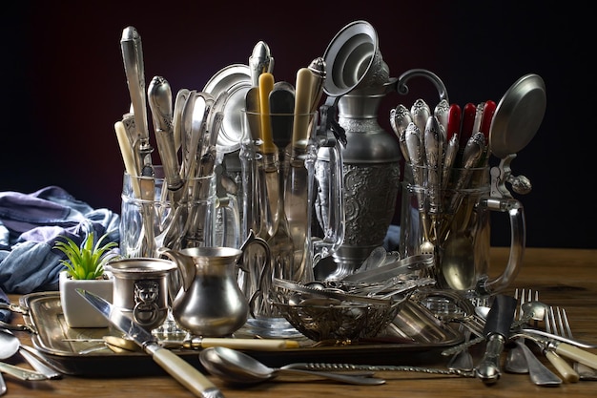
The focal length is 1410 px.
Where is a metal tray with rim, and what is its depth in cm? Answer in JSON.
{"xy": [141, 364], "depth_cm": 126.5}
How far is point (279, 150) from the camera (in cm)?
139.2
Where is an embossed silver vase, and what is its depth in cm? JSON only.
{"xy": [361, 141], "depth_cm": 161.0}
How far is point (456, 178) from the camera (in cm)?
149.9
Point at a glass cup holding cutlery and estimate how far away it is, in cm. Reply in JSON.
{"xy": [286, 203], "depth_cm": 140.3}
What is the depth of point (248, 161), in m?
1.408
